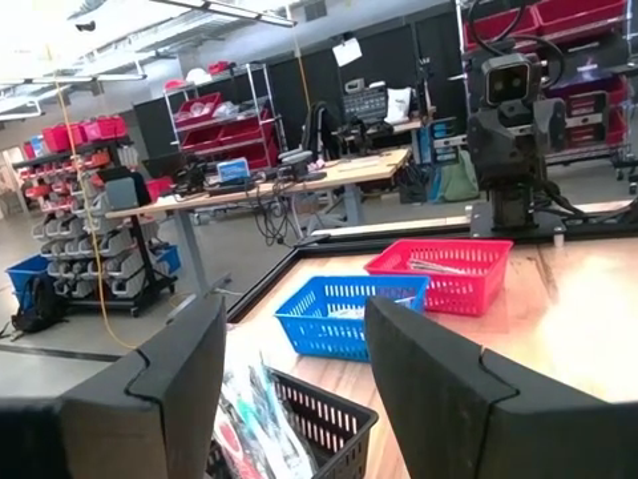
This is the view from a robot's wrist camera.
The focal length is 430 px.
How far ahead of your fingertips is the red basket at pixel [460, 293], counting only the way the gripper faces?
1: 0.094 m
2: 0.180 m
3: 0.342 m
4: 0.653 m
3: 0.342 m
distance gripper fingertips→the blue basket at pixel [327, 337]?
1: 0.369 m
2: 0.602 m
1: 0.369 m
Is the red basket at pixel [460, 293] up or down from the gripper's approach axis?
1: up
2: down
2: down
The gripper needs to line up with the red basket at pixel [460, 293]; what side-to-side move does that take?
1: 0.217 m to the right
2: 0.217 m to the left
1: 0.217 m to the right
